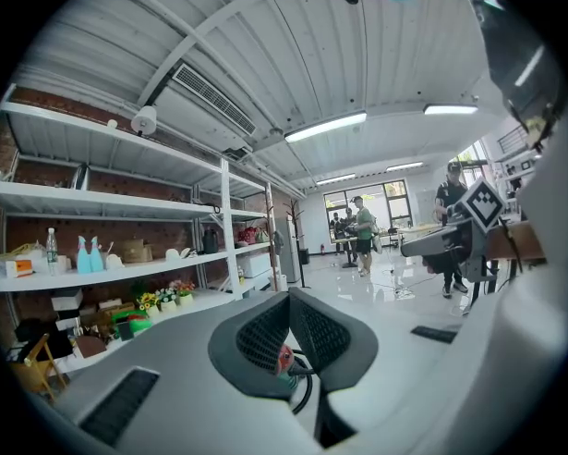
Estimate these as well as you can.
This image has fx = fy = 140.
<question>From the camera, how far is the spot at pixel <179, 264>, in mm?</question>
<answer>830</answer>
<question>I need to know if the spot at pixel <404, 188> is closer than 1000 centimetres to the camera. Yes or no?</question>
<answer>yes</answer>
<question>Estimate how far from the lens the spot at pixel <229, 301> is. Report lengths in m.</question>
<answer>1.150</answer>
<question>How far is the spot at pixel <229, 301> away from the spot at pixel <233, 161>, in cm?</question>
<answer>213.8</answer>
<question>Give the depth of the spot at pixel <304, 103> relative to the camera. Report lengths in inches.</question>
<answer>61.0</answer>
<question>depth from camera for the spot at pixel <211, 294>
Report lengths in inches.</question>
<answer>49.7</answer>
